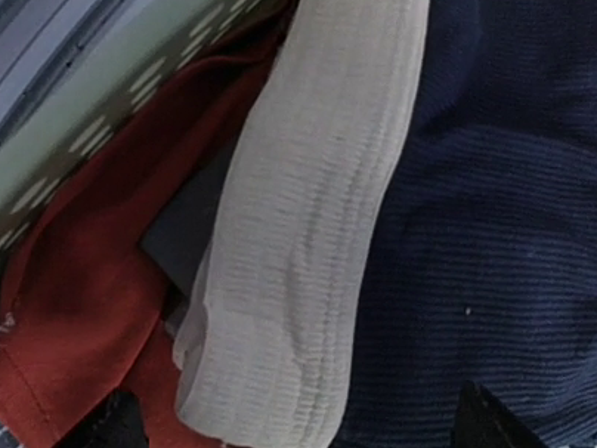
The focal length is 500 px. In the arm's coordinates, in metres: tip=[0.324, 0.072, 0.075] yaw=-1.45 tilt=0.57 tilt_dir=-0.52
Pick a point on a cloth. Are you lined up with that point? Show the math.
Cloth: pixel (265, 336)
Spot straight below the gripper: (298, 413)
Gap right in the image ≈ -0.005 m
Gap up in the image ≈ 0.017 m
Image right, in the arm's axes = (cos(yaw), sin(yaw)) = (cos(-1.45), sin(-1.45)) = (0.121, -0.993)
Image up, in the arm's axes = (-sin(yaw), cos(yaw)) = (0.993, 0.121)
Move = gap right · image right + gap up · image up = -0.005 · (0.121, -0.993) + 0.017 · (0.993, 0.121) = (0.016, 0.007) m
New position = tip + move = (0.324, 0.072) + (0.016, 0.007) = (0.340, 0.079) m
Distance to move = √(0.016² + 0.007²) = 0.017 m
Lined up (within 0.02 m)? 0.017 < 0.02, so yes
